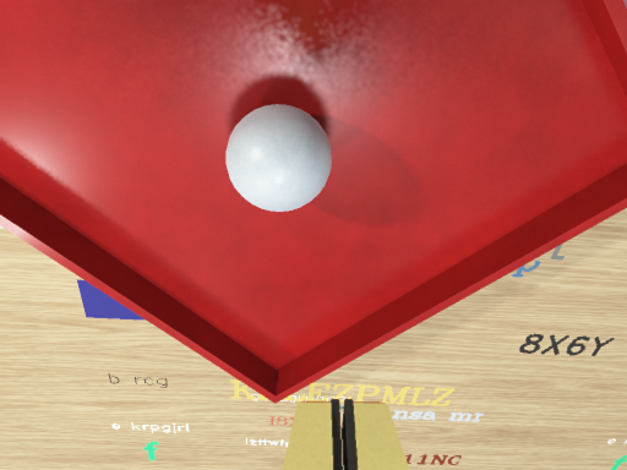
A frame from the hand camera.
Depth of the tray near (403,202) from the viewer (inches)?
9.3 inches or so.
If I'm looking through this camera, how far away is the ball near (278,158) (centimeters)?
17.5 centimeters.
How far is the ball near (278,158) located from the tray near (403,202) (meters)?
Somewhere around 0.084 meters.
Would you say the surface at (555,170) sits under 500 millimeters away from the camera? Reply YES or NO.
YES
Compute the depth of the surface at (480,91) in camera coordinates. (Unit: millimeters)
I'd estimate 204 millimeters.
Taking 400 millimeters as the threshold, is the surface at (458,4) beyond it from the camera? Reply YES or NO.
NO
